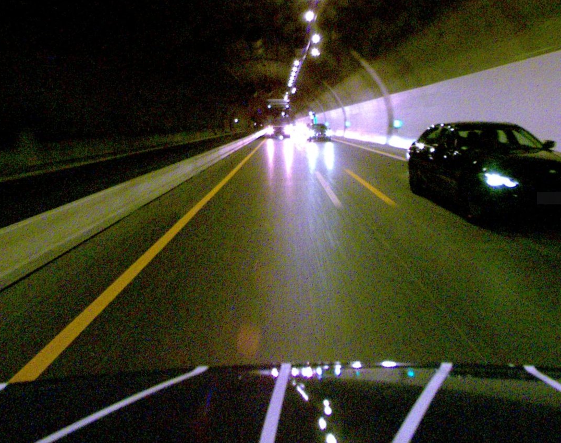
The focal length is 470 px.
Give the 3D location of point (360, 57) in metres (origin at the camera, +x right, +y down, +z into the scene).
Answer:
(4.85, -9.75, 27.08)

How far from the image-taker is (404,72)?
22.2 metres

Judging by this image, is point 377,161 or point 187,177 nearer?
point 187,177

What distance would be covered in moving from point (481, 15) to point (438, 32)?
3491 mm

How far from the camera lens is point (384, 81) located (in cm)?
2661

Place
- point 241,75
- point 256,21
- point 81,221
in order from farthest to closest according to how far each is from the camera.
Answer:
point 241,75
point 256,21
point 81,221

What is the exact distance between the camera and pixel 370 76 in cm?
2882

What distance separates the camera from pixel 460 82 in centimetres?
1627

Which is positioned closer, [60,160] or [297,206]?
[297,206]

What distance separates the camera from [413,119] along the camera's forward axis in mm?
23512

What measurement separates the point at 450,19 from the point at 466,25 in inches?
29.9

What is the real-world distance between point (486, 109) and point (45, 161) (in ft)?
56.4

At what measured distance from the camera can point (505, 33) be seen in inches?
462

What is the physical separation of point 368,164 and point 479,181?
939 centimetres

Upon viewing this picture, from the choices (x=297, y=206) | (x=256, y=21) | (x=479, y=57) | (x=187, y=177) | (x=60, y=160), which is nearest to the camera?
(x=297, y=206)

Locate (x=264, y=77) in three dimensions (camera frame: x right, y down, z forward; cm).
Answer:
(-222, -2094, 6681)

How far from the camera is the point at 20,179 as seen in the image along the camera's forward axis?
1577cm

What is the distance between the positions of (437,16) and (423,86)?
20.5ft

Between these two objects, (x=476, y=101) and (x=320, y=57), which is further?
(x=320, y=57)

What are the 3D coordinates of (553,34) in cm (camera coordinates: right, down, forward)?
(615, -414, 994)

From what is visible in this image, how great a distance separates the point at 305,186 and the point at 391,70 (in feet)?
47.3

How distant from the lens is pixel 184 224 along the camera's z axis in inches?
320

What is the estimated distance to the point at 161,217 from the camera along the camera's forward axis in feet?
29.1
